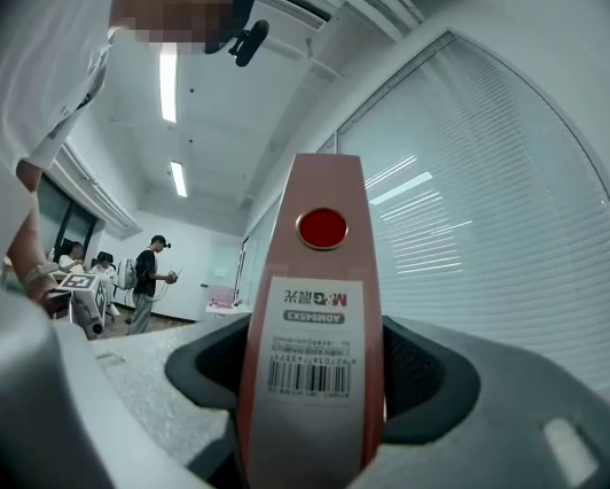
1. Pixel [228, 209] and pixel [197, 282]: which is further from the camera?
A. pixel [197, 282]
B. pixel [228, 209]
B
2. How far do you reckon pixel [284, 127] is from pixel [228, 209]?
A. 1.64 m
B. 2.84 m
B
3. What's the difference between how far pixel [188, 136] is and how far pixel [459, 254] is from the camera?
A. 1.15 m
B. 3.28 m
C. 1.94 m
C
